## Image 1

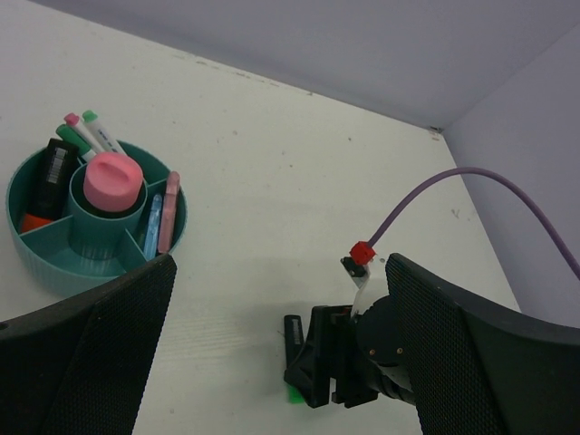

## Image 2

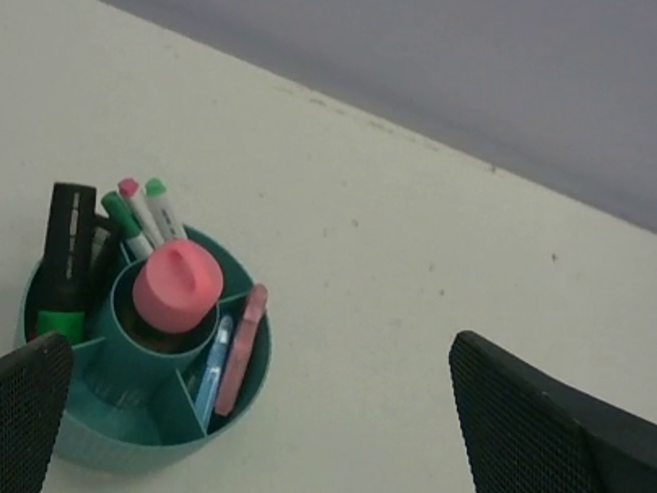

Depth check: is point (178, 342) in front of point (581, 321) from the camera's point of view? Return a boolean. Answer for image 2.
True

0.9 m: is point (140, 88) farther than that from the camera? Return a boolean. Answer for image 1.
False

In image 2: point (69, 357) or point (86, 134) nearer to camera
point (69, 357)

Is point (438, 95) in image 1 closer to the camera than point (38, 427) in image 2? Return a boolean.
False

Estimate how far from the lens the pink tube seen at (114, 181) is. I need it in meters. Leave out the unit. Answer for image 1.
0.274

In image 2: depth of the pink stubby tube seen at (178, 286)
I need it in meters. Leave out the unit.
0.314

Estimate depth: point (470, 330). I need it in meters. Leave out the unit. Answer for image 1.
0.081

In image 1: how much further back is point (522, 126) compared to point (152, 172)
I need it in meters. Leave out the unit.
0.458

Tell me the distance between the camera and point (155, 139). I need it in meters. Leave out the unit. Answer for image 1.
0.496

